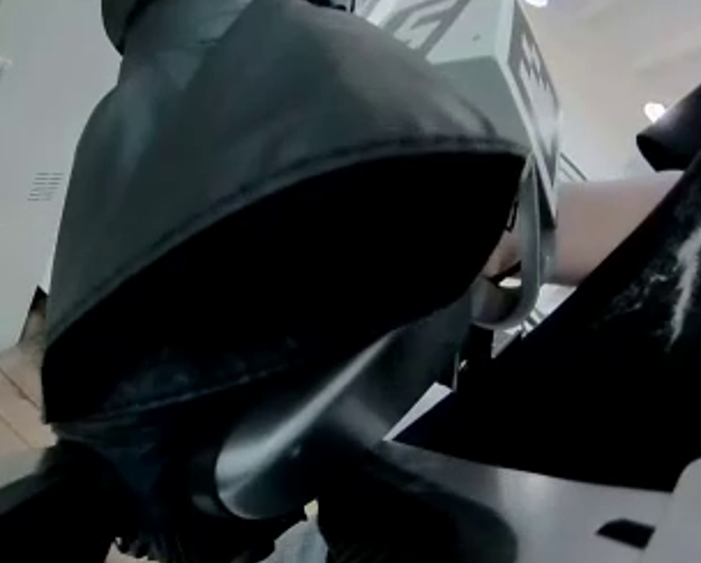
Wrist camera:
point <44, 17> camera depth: 9.7 inches.
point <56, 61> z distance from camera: 12.0 inches.
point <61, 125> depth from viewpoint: 15.1 inches.
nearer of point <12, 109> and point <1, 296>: Point <12, 109>.
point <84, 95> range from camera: 15.5 inches.
